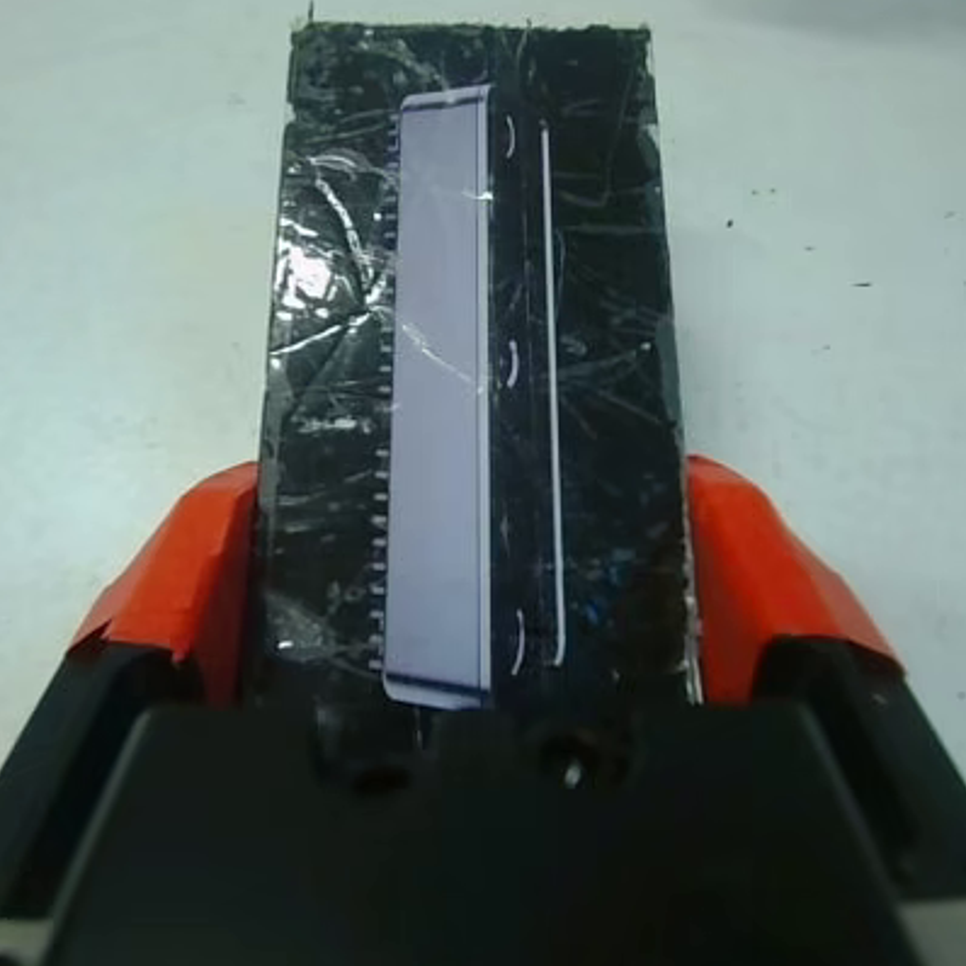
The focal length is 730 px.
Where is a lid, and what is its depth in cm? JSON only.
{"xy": [469, 396], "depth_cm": 10.9}
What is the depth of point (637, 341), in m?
0.111
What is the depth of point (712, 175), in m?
0.177
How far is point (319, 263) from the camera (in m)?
0.115
